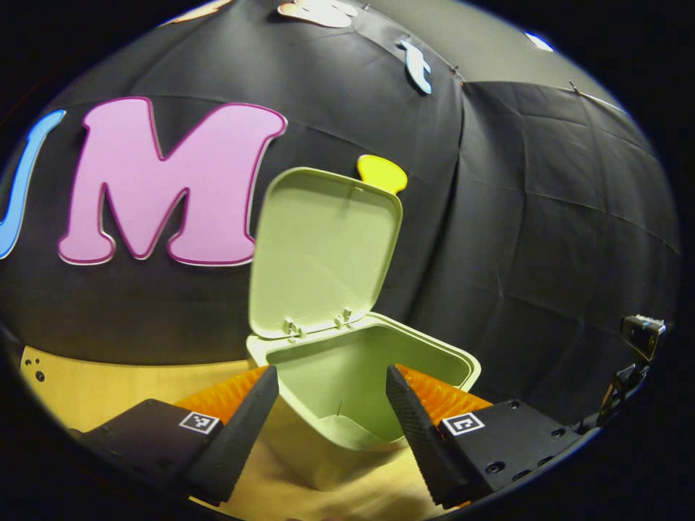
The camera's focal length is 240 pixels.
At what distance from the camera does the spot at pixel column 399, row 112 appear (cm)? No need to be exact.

41

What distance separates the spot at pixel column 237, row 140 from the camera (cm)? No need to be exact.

30

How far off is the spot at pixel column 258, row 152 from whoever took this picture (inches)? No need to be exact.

13

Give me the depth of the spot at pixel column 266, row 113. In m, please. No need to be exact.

0.30

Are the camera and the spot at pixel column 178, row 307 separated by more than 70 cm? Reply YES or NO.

NO

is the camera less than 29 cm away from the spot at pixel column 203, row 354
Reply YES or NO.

NO

